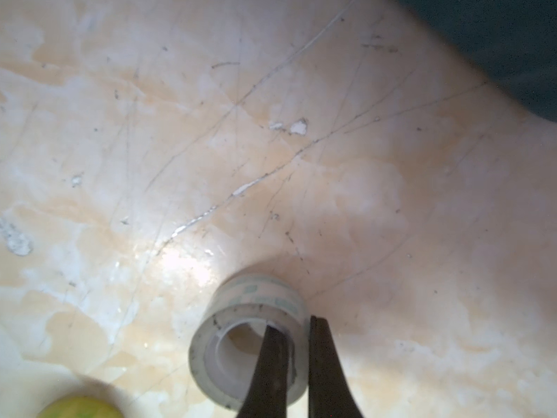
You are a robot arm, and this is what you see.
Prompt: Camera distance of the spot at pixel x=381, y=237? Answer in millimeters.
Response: 105 mm

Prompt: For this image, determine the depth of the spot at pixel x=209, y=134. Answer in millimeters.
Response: 97 mm

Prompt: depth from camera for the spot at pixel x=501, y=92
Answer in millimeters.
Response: 97 mm

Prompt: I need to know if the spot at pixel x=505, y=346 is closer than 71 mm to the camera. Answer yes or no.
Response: no

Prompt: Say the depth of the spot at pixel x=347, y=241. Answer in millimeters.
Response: 105 mm

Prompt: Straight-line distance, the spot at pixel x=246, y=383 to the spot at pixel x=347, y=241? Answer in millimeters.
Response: 68 mm

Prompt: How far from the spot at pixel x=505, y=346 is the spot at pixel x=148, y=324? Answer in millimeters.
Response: 175 mm

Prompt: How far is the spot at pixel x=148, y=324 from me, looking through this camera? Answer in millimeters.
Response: 106 mm

